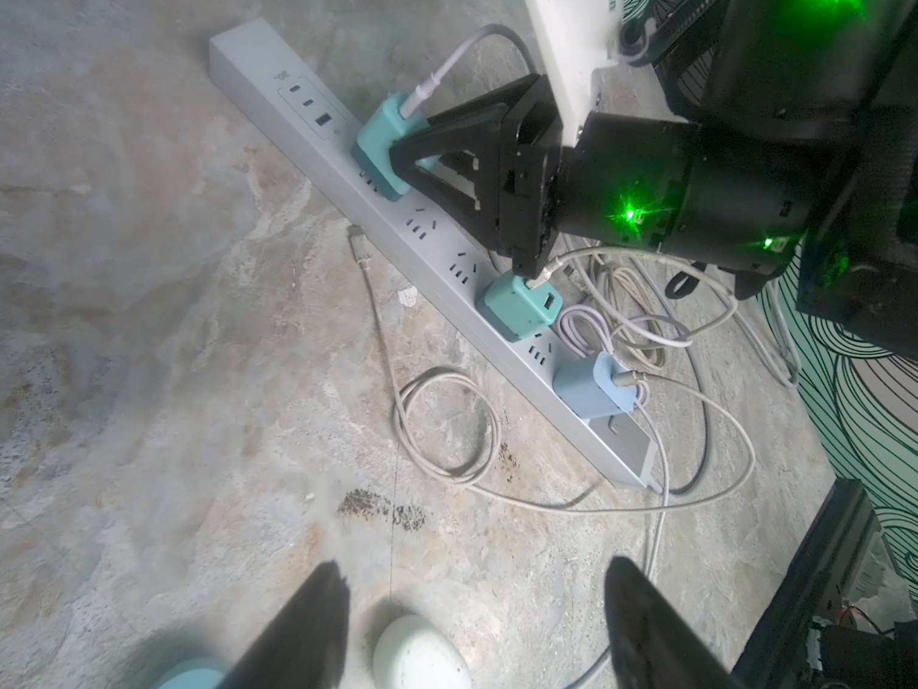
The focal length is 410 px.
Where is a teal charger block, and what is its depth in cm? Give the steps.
Location: (515, 307)
Edges: (495, 279), (545, 328)
Size in pixels = √((545 - 495)² + (328 - 279)²) = 70 px
Real size ≈ 4.5 cm
Distance = focal length · real size / size in pixels = 410 · 4.5 / 70 = 26.4 cm
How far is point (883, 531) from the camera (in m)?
0.610
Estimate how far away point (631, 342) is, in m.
0.403
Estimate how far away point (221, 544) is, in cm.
21.2
